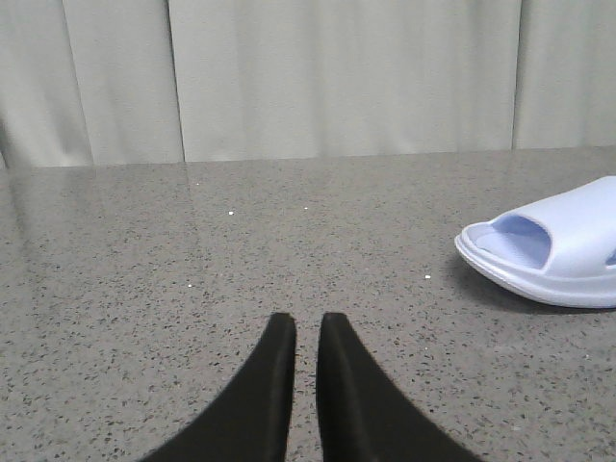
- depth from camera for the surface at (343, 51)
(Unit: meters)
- approx. 0.606m
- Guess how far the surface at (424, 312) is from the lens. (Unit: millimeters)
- approx. 293mm
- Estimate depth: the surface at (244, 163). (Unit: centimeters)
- approx. 62.9cm
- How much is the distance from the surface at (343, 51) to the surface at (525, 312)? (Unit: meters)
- approx. 0.423m
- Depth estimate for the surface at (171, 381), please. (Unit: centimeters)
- approx. 24.4cm
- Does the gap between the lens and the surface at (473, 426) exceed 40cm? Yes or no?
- no
